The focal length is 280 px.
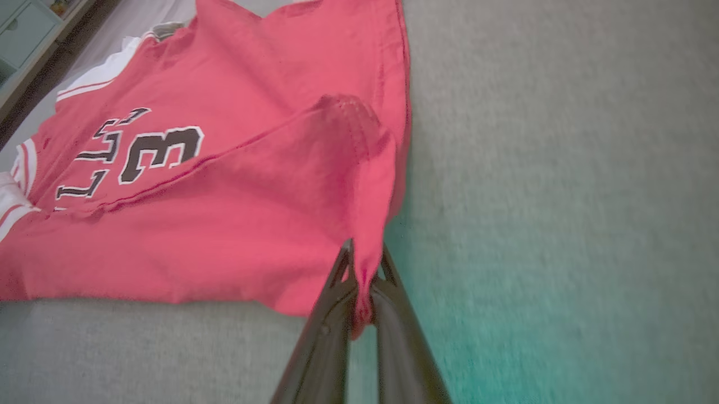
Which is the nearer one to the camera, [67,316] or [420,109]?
[420,109]

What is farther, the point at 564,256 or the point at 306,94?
the point at 306,94

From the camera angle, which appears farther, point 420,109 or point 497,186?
point 420,109

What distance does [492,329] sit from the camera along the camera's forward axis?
0.105 m

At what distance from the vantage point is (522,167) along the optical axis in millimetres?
120

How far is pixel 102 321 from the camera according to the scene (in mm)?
166

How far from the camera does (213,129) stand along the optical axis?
0.582 ft

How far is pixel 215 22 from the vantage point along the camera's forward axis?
0.675 ft

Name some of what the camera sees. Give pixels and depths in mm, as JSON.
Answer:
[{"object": "cushion", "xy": [561, 169], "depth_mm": 115}]

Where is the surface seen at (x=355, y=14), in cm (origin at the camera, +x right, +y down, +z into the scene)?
(-0.3, -14.6, 18.9)

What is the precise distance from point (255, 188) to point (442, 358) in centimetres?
11.7

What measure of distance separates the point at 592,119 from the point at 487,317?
9.9cm

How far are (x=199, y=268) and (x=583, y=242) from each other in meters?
0.173

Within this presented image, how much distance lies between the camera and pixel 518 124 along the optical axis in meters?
0.127

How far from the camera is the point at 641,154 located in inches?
4.26

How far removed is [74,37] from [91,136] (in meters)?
2.888

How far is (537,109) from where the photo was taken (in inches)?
5.01

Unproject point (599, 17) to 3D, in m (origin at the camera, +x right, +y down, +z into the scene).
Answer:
(0.127, -0.110, 0.138)
